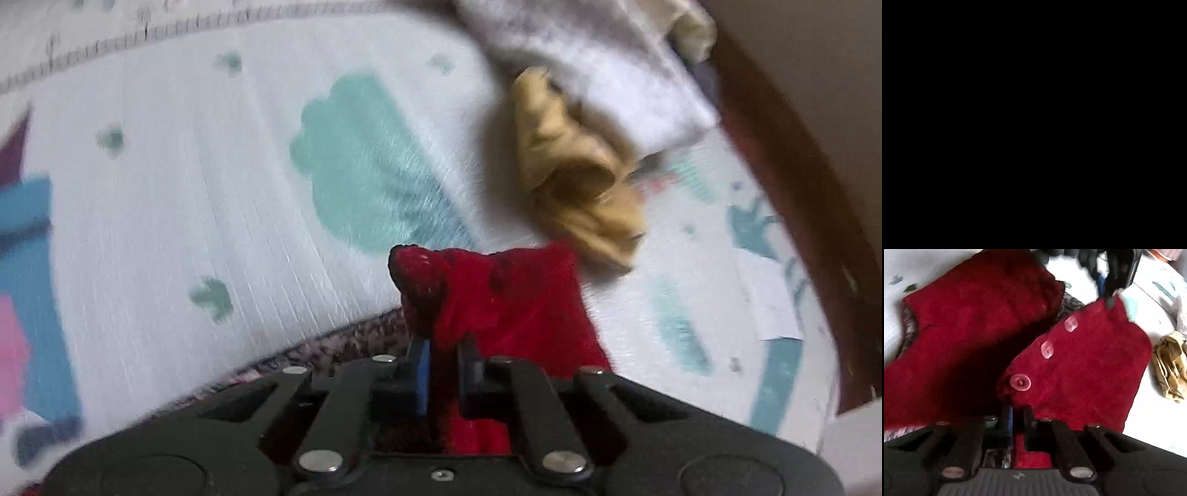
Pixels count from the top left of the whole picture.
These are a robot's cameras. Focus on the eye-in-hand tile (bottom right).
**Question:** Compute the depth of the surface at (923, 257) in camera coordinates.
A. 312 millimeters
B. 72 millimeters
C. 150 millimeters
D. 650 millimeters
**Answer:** A. 312 millimeters

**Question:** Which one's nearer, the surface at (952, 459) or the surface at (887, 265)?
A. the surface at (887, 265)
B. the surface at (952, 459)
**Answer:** B. the surface at (952, 459)

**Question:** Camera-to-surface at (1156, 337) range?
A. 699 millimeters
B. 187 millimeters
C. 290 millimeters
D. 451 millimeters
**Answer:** D. 451 millimeters

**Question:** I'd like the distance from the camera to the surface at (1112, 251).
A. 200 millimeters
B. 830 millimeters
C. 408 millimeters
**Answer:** A. 200 millimeters

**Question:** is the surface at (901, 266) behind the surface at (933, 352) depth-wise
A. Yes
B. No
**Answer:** A. Yes

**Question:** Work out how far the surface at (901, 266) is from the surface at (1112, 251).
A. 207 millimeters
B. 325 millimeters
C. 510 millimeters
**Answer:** B. 325 millimeters

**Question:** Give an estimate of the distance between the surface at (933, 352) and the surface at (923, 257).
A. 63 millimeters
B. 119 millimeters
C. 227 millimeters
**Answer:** C. 227 millimeters

